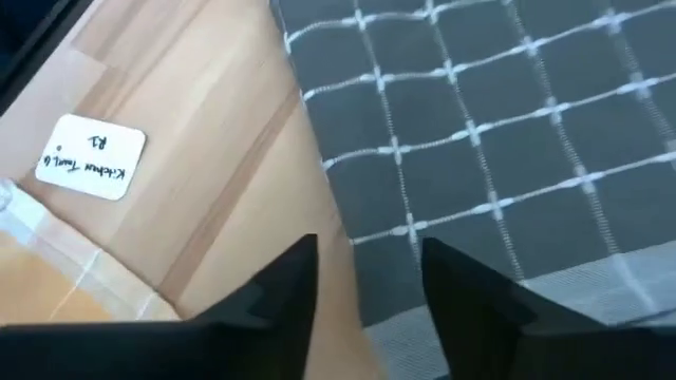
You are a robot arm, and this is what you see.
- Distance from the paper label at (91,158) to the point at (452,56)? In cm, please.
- 17.3 centimetres
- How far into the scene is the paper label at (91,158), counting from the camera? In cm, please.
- 16.0 centimetres
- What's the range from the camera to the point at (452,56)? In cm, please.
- 14.9 centimetres
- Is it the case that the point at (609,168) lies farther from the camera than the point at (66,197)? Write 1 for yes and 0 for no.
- 0
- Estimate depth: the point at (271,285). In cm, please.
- 7.0 centimetres
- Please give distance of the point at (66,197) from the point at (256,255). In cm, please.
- 9.7 centimetres
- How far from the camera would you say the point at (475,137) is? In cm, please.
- 13.8 centimetres
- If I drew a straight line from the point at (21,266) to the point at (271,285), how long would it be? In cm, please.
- 15.0 centimetres
